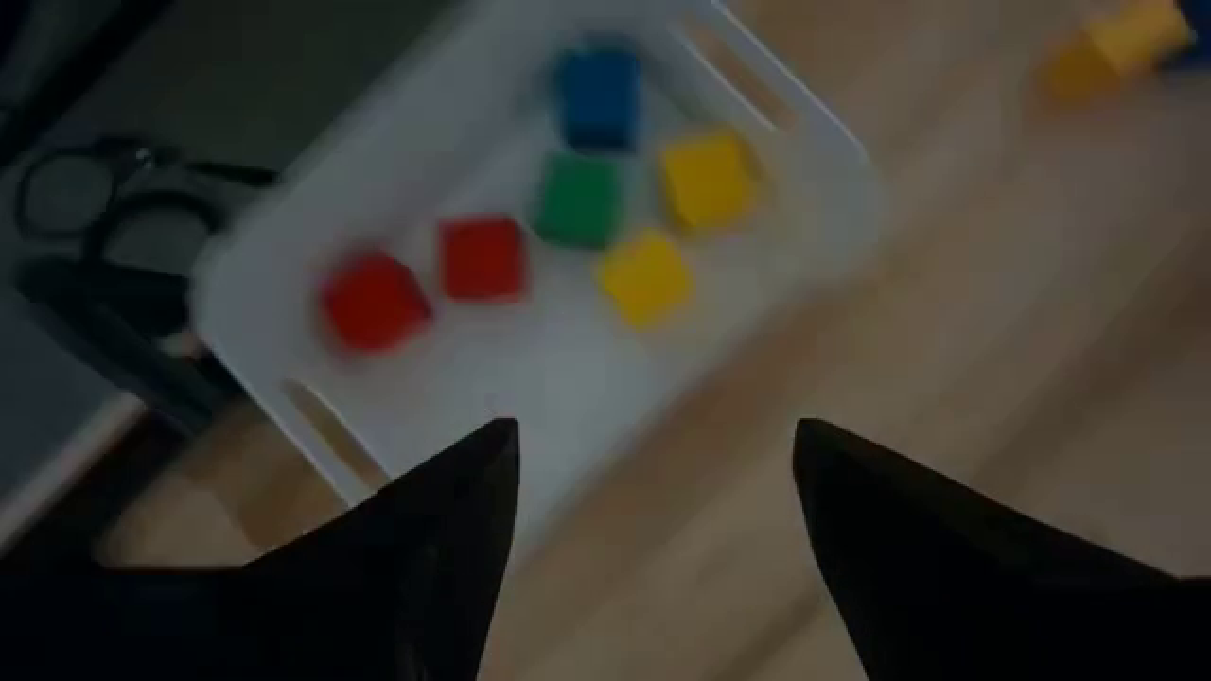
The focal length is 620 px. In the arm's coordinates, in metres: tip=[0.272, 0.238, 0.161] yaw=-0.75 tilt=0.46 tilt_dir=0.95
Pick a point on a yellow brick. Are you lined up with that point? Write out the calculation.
Yellow brick: pixel (646, 277)
Going straight down, the gripper lands at: (660, 430)
Gap right in the picture ≈ -0.005 m
Gap up in the picture ≈ 0.058 m
Picture right, in the arm's axes = (cos(yaw), sin(yaw)) = (cos(-0.75), sin(-0.75)) = (0.732, -0.682)
Picture up, in the arm's axes = (-sin(yaw), cos(yaw)) = (0.682, 0.732)
Move = gap right × picture right + gap up × picture up = -0.005 × (0.732, -0.682) + 0.058 × (0.682, 0.732) = (0.036, 0.046) m
Target = tip + move = (0.272, 0.238) + (0.036, 0.046) = (0.308, 0.284) m
Length of the move = √(0.036² + 0.046²) = 0.058 m
Lined up (within 0.02 m)? 0.058 ≥ 0.02, so no
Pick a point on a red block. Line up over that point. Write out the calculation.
Red block: pixel (481, 239)
Going straight down, the gripper lands at: (660, 430)
Gap right in the picture ≈ -0.067 m
Gap up in the picture ≈ 0.073 m
Picture right, in the arm's axes = (cos(yaw), sin(yaw)) = (cos(-0.75), sin(-0.75)) = (0.732, -0.682)
Picture up, in the arm's axes = (-sin(yaw), cos(yaw)) = (0.682, 0.732)
Move = gap right × picture right + gap up × picture up = -0.067 × (0.732, -0.682) + 0.073 × (0.682, 0.732) = (0.001, 0.099) m
Target = tip + move = (0.272, 0.238) + (0.001, 0.099) = (0.273, 0.337) m
Length of the move = √(0.001² + 0.099²) = 0.099 m
Lined up to begin with (within 0.02 m)? 0.099 ≥ 0.02, so no
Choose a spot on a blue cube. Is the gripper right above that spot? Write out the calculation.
Blue cube: pixel (598, 72)
Going straight down, the gripper lands at: (660, 430)
Gap right in the picture ≈ -0.022 m
Gap up in the picture ≈ 0.135 m
Picture right, in the arm's axes = (cos(yaw), sin(yaw)) = (cos(-0.75), sin(-0.75)) = (0.732, -0.682)
Picture up, in the arm's axes = (-sin(yaw), cos(yaw)) = (0.682, 0.732)
Move = gap right × picture right + gap up × picture up = -0.022 × (0.732, -0.682) + 0.135 × (0.682, 0.732) = (0.076, 0.114) m
Target = tip + move = (0.272, 0.238) + (0.076, 0.114) = (0.348, 0.352) m
Length of the move = √(0.076² + 0.114²) = 0.137 m
Lined up (within 0.02 m)? 0.137 ≥ 0.02, so no
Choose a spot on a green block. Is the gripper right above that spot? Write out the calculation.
Green block: pixel (578, 220)
Going straight down, the gripper lands at: (660, 430)
Gap right in the picture ≈ -0.030 m
Gap up in the picture ≈ 0.079 m
Picture right, in the arm's axes = (cos(yaw), sin(yaw)) = (cos(-0.75), sin(-0.75)) = (0.732, -0.682)
Picture up, in the arm's axes = (-sin(yaw), cos(yaw)) = (0.682, 0.732)
Move = gap right × picture right + gap up × picture up = -0.030 × (0.732, -0.682) + 0.079 × (0.682, 0.732) = (0.032, 0.078) m
Target = tip + move = (0.272, 0.238) + (0.032, 0.078) = (0.304, 0.316) m
Length of the move = √(0.032² + 0.078²) = 0.084 m
Lined up (within 0.02 m)? 0.084 ≥ 0.02, so no
